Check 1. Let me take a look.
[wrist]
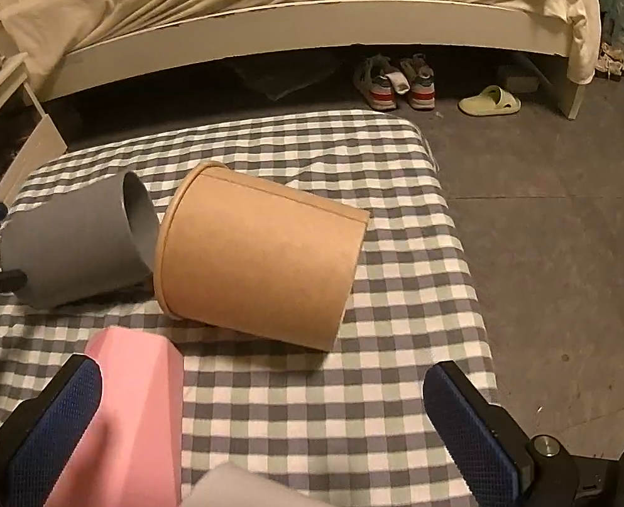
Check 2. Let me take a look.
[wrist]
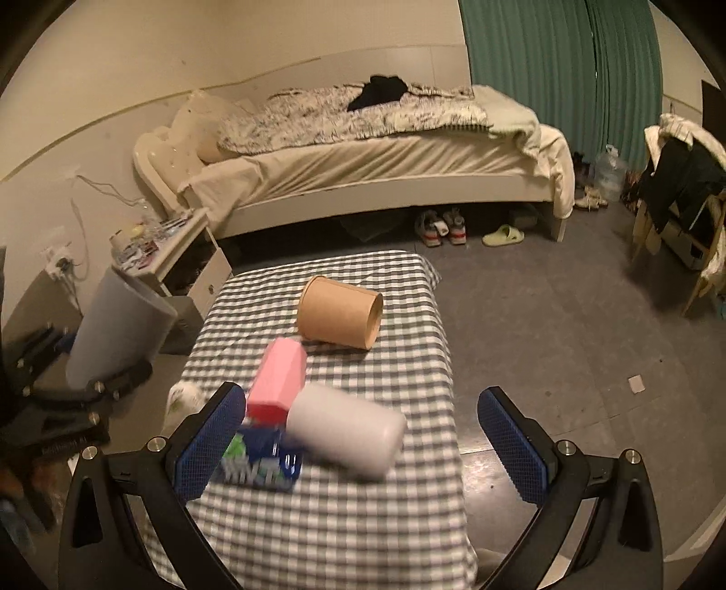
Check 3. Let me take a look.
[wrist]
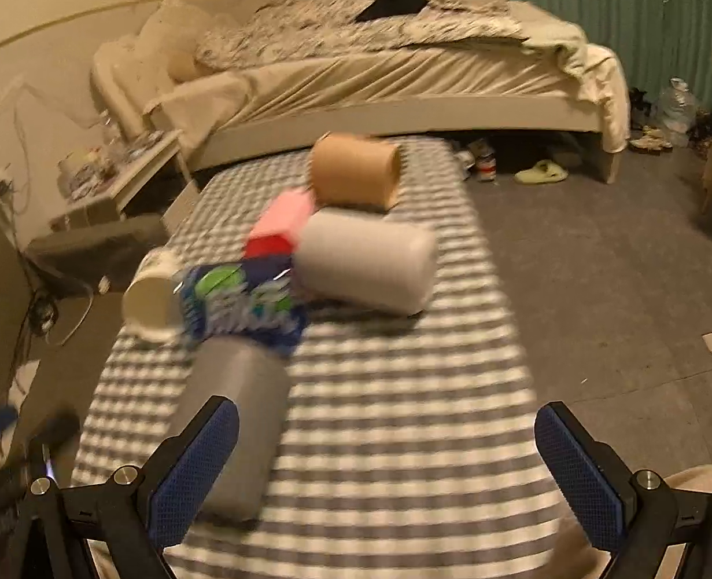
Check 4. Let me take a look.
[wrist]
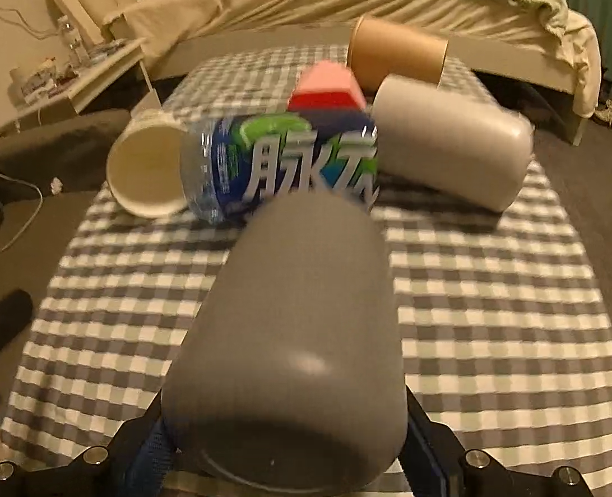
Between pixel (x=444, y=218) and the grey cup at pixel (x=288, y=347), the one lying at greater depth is pixel (x=444, y=218).
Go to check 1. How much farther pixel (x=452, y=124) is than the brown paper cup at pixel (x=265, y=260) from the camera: 95.3 cm.
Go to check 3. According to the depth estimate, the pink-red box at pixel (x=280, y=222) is 31.0 cm from the camera.
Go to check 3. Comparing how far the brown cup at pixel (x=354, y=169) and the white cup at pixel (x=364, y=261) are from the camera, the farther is the brown cup.
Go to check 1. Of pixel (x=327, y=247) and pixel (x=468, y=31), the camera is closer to pixel (x=327, y=247).
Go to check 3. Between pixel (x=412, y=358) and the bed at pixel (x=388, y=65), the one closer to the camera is pixel (x=412, y=358).
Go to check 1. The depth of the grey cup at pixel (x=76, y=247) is 19.0 cm.
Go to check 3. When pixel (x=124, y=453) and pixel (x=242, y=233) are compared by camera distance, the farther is pixel (x=242, y=233).
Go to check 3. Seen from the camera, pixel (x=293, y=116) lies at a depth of 118.5 cm.
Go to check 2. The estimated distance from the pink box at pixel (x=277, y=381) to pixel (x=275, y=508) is 14.5 cm.
